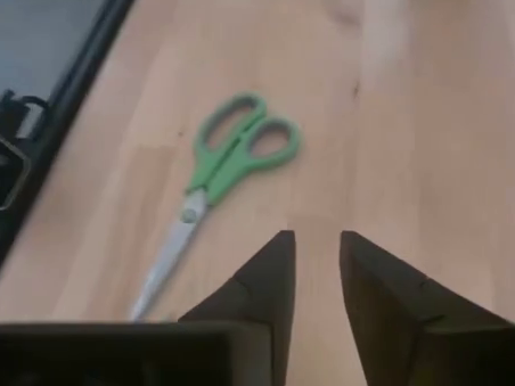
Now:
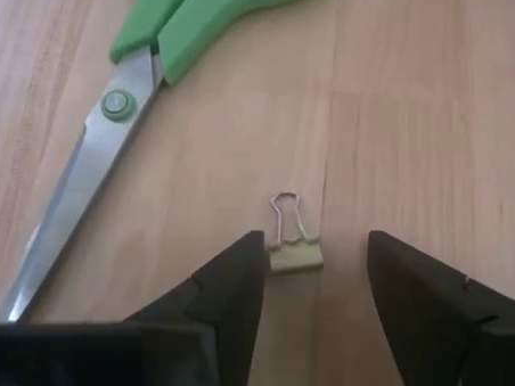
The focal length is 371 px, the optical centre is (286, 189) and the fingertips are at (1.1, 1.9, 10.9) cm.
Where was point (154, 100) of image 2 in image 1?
[205, 213]
